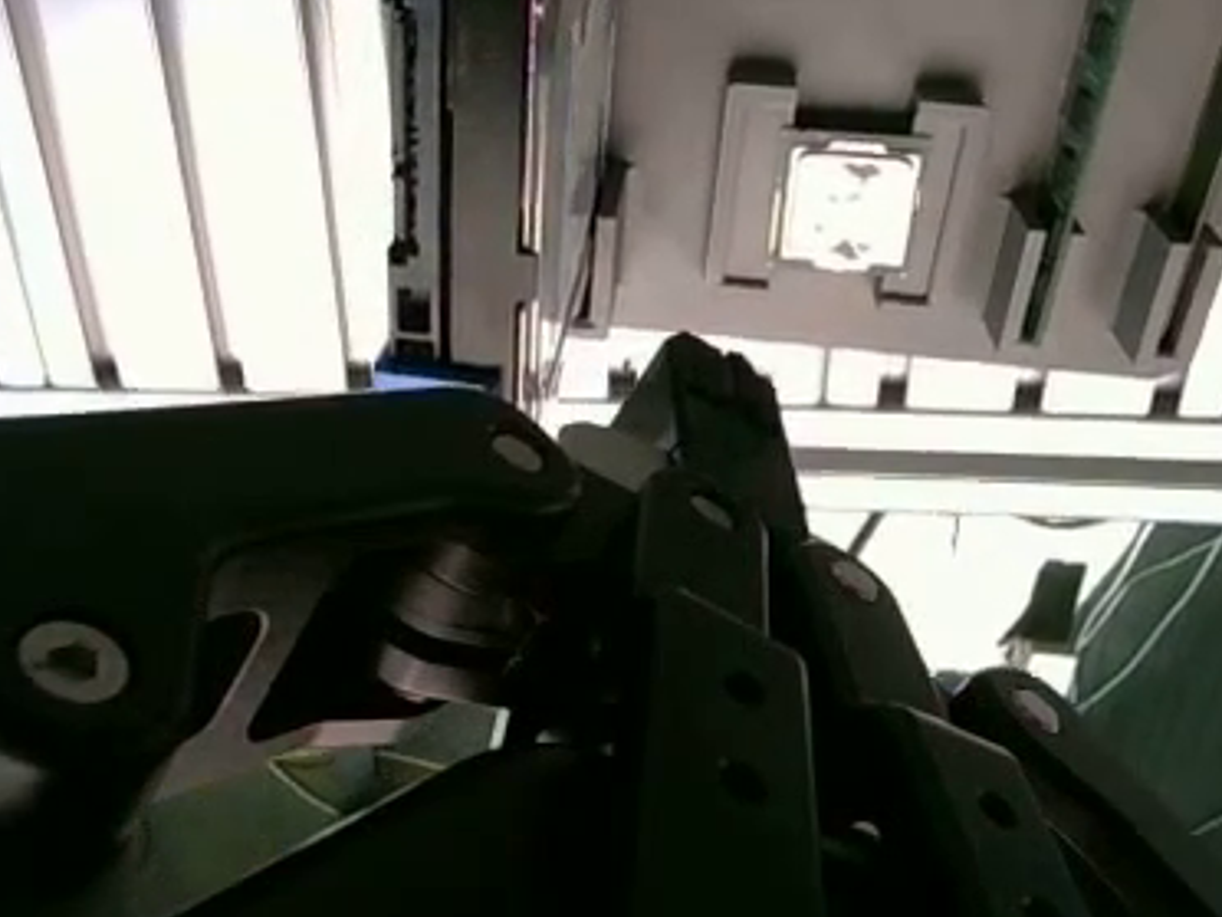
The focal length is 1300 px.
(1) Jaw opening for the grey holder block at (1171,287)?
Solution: 21 mm.
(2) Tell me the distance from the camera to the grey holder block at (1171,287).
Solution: 329 mm.
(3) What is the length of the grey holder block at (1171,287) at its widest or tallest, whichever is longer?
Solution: 36 mm.
